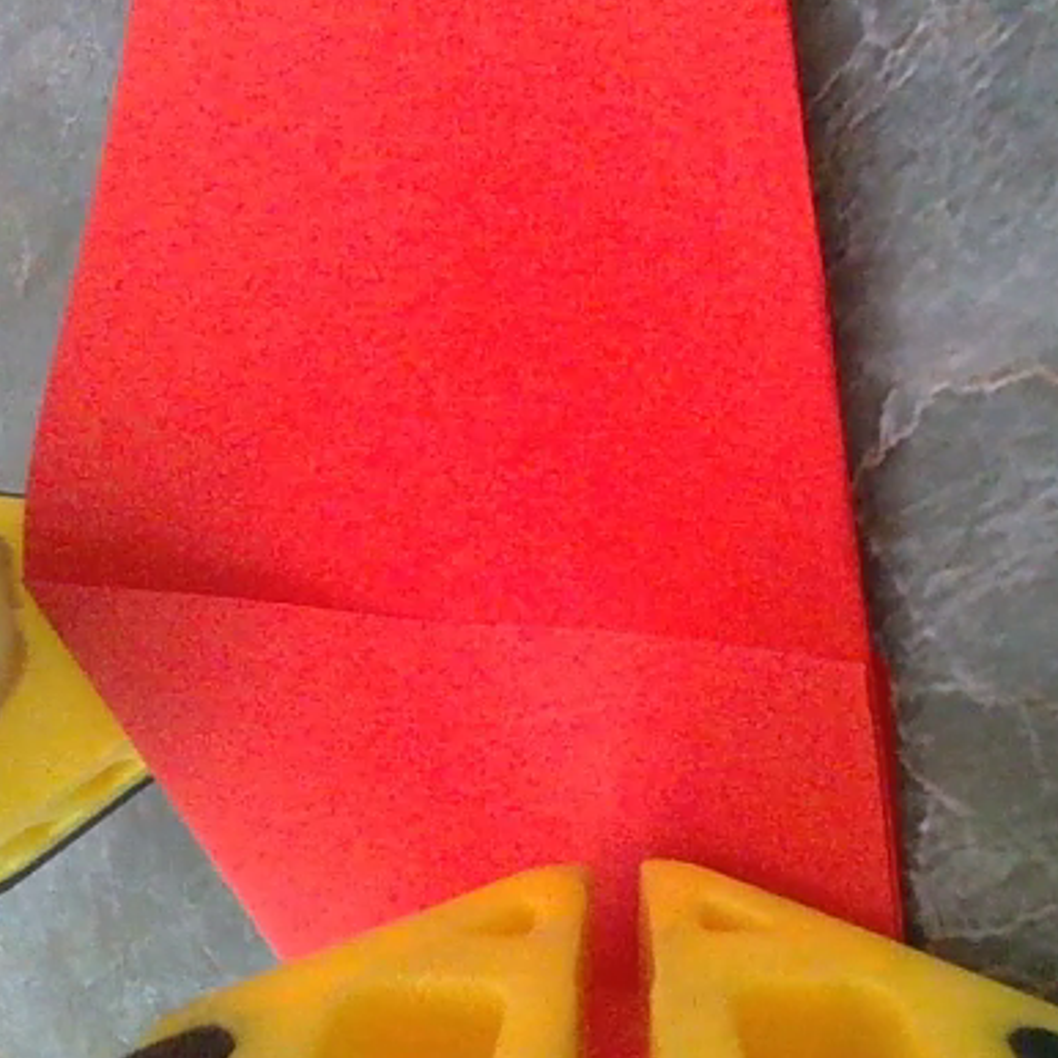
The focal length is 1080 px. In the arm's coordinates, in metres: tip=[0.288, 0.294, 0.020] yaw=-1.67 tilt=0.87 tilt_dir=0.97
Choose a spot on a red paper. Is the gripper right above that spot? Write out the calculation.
Red paper: pixel (445, 541)
Where the gripper would land: (663, 896)
Gap right in the picture ≈ -0.016 m
Gap up in the picture ≈ 0.033 m
Picture right, in the arm's axes = (cos(yaw), sin(yaw)) = (cos(-1.67), sin(-1.67)) = (-0.099, -0.995)
Picture up, in the arm's axes = (-sin(yaw), cos(yaw)) = (0.995, -0.099)
Move = gap right · picture right + gap up · picture up = -0.016 · (-0.099, -0.995) + 0.033 · (0.995, -0.099) = (0.034, 0.013) m
Target = tip + move = (0.288, 0.294) + (0.034, 0.013) = (0.322, 0.307) m
Distance to move = √(0.034² + 0.013²) = 0.036 m
Lined up (within 0.02 m)? 0.036 ≥ 0.02, so no
